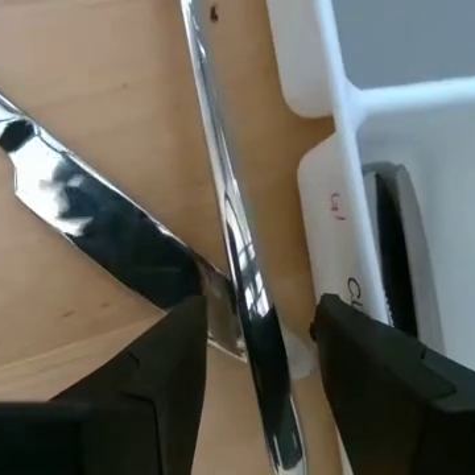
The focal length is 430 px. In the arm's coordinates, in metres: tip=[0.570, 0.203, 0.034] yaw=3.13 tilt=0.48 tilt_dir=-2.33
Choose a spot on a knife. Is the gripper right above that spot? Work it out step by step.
Knife: at (66, 193)
Spot straight below the gripper: (247, 312)
Gap right in the image ≈ -0.046 m
Gap up in the image ≈ 0.032 m
Image right, in the arm's axes = (cos(yaw), sin(yaw)) = (cos(3.13), sin(3.13)) = (-1.000, 0.012)
Image up, in the arm's axes = (-sin(yaw), cos(yaw)) = (-0.012, -1.000)
Move = gap right × image right + gap up × image up = -0.046 × (-1.000, 0.012) + 0.032 × (-0.012, -1.000) = (0.046, -0.033) m
Target = tip + move = (0.570, 0.203) + (0.046, -0.033) = (0.616, 0.170) m
Length of the move = √(0.046² + (-0.033)²) = 0.057 m
Lined up (within 0.02 m)? 0.057 ≥ 0.02, so no
